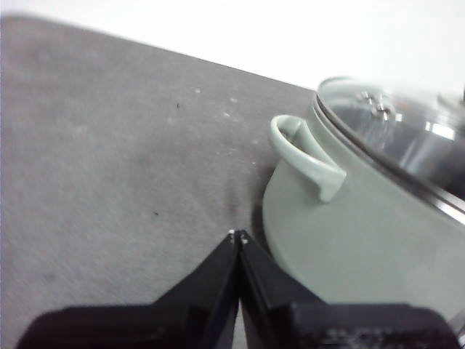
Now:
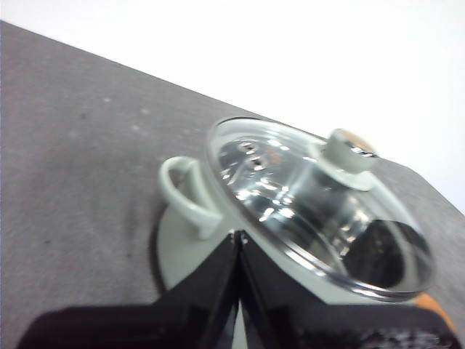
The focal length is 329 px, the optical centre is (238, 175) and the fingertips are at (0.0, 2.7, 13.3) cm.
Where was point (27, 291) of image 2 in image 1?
[140, 258]
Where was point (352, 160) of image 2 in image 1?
out of view
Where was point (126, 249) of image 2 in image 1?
[230, 224]
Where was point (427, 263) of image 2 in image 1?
out of view
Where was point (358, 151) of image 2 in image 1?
out of view
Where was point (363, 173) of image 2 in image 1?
out of view
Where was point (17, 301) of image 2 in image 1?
[130, 266]
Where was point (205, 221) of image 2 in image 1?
[326, 178]
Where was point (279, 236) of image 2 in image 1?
[428, 188]
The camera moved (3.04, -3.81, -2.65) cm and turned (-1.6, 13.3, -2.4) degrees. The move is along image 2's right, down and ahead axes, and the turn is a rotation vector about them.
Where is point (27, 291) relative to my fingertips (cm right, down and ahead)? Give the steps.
Same point in image 1: (140, 258)
Lens distortion: small
With the camera's turn undone = (140, 258) rotated by (1.6, -13.3, 2.4) degrees = (46, 250)
Shift in y = 250 - 291 = -41 px
Pixels from centre = 250 - 175 = 75 px
Depth = (focal length * move down - pixels from centre * move ahead) / shift = (329 * (-3.81) - 75 * (-2.65)) / (-41) = (-1253.49 - (-198.75)) / (-41) = -1054.74 / (-41) = 25.7 cm
Right of the camera = (x - centre x) * depth / focal length = (27 - 238) * 25.7 / 329 = -16.5 cm
Down from the camera = (y - centre y) * depth / focal length = (291 - 175) * 25.7 / 329 = 9.1 cm
From the fingertips = (right, down, depth) - fingertips = (-16.5, 9.1, 25.7) - (0.0, 2.7, 13.3) = (-16.5, 6.4, 12.4) cm
Would the fingertips close on that exact spot? no
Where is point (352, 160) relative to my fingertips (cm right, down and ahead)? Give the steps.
Same point in image 1: out of view, so can't triangulate
Estimated depth ≈ 27.7 cm
Right of the camera = (x - centre x) * depth / focal length = (352 - 238) * 27.7 / 329 = 9.6 cm
Down from the camera = (y - centre y) * depth / focal length = (160 - 175) * 27.7 / 329 = -1.3 cm
From the fingertips = (right, down, depth) - fingertips = (9.6, -1.3, 27.7) - (0.0, 2.7, 13.3) = (9.6, -4.0, 14.4) cm
Would the fingertips close on that exact spot? no
